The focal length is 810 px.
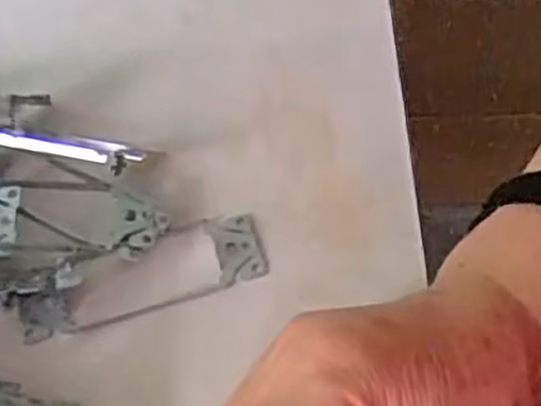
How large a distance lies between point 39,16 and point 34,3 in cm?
1.4

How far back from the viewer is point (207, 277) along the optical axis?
0.364 meters

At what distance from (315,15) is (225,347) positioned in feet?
0.689

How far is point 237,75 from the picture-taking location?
1.451 feet

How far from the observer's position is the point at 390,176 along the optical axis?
0.391 meters

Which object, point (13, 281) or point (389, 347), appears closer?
point (389, 347)

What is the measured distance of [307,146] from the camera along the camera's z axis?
1.332ft

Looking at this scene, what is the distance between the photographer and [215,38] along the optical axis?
46.1 cm

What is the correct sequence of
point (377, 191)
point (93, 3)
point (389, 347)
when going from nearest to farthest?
point (389, 347) < point (377, 191) < point (93, 3)

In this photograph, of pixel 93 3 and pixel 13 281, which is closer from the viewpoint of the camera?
pixel 13 281

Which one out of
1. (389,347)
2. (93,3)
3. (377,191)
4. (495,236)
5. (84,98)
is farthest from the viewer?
(93,3)

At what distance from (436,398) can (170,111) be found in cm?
21.9

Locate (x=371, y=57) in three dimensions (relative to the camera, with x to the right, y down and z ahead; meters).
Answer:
(0.054, -0.078, 0.428)

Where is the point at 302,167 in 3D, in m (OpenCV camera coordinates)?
(0.016, -0.018, 0.398)

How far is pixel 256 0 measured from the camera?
1.567 feet

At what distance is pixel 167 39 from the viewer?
1.497 feet

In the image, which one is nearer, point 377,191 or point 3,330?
point 3,330

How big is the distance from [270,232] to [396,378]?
5.24 inches

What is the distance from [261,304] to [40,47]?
20.6 cm

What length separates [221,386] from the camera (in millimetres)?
339

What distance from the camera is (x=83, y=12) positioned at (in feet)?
1.541

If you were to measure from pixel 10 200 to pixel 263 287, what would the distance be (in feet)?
0.388

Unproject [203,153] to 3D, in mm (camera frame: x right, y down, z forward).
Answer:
(-34, -25, 407)
